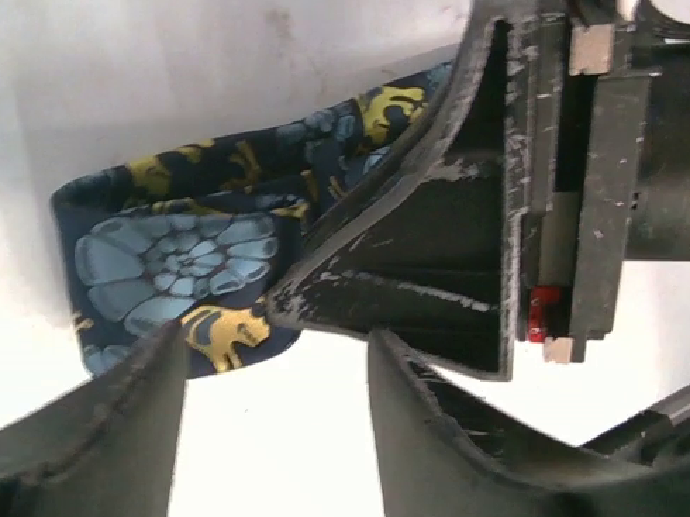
- claw tip to the fabric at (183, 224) distance: 5.2 centimeters
